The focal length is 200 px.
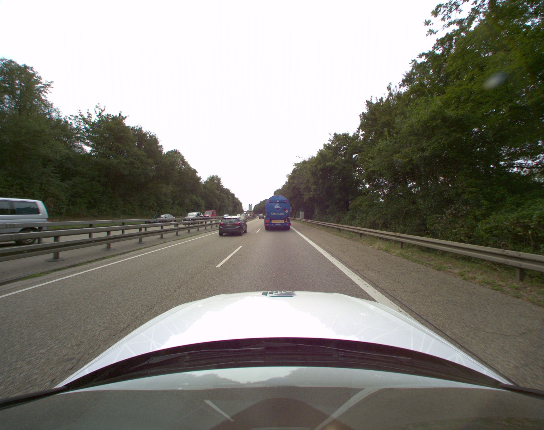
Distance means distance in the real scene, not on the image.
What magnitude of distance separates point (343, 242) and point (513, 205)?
6.52 meters

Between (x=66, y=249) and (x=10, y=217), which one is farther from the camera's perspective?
(x=10, y=217)

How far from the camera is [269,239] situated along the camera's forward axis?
1288 cm

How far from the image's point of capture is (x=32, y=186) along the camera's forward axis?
19.8 meters

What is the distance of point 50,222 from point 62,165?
23625 mm

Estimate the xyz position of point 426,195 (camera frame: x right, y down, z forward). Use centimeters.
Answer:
(797, -97, 1074)

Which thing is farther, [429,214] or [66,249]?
[429,214]

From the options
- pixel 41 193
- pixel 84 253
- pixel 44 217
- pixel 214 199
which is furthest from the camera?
pixel 214 199

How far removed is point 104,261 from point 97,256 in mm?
982

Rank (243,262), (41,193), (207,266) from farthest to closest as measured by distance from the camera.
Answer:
(41,193), (243,262), (207,266)

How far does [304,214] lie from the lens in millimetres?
48832

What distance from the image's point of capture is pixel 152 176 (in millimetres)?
36254

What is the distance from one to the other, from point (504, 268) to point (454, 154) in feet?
15.8

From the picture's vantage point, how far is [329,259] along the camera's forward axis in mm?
6919

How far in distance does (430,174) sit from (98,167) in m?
42.1

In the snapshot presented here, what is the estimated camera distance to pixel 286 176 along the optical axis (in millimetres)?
63291

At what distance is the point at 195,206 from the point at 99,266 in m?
60.8

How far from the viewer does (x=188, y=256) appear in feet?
24.8

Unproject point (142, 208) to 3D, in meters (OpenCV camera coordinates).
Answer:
(-25.15, -0.98, 38.36)

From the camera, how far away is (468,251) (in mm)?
5298

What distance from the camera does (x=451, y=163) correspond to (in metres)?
9.31

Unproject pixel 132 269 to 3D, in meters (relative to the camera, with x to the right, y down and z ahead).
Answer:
(-4.04, 1.55, 5.72)
